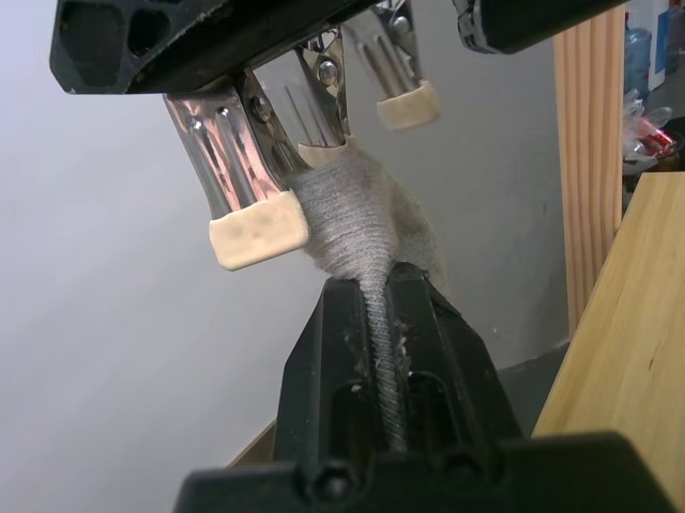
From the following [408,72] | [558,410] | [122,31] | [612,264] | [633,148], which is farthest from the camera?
[633,148]

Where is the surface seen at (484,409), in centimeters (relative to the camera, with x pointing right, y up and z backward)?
(2.0, -2.3, -6.2)

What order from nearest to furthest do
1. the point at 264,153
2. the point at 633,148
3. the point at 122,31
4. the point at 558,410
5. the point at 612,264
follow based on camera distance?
the point at 122,31, the point at 264,153, the point at 558,410, the point at 612,264, the point at 633,148

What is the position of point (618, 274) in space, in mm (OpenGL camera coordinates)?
(231, -18, -356)

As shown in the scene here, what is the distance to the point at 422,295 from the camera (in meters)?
0.080

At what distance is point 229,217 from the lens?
93 millimetres

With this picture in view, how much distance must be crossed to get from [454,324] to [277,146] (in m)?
0.052

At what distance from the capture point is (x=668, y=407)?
0.806 ft

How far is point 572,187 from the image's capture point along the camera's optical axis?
0.351 meters

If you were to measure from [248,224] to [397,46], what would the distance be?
0.089 meters

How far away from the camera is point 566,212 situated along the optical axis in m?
0.367

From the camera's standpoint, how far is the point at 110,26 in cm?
6.5

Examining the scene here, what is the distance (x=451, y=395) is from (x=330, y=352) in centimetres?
2.0

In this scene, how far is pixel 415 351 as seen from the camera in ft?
0.223

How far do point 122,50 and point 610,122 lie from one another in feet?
1.156

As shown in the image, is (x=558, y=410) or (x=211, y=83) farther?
(x=558, y=410)

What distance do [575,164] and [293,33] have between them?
0.336 metres

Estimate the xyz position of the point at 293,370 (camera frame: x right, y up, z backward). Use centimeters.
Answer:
(-0.9, -1.9, -7.0)

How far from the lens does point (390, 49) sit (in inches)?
5.60

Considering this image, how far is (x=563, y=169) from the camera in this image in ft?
1.148

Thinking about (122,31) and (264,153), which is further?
(264,153)

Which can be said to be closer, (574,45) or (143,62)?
(143,62)

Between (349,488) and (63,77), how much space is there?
0.078 m
